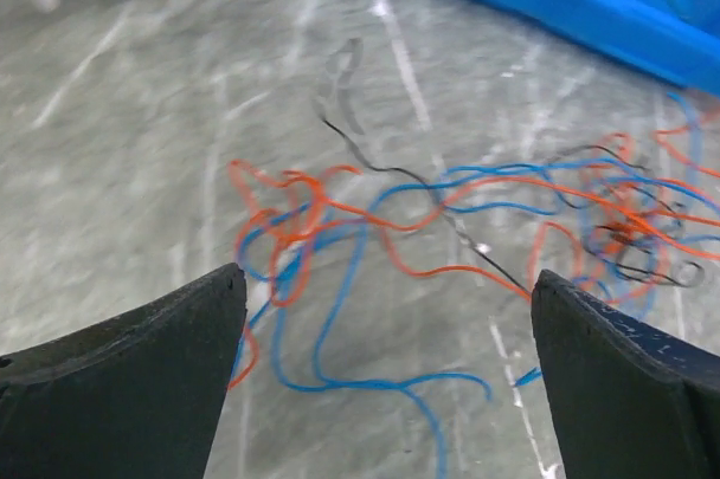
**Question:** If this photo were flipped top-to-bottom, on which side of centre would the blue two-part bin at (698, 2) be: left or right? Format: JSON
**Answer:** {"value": "right"}

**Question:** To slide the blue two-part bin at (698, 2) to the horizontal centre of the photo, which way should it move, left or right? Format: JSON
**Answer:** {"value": "left"}

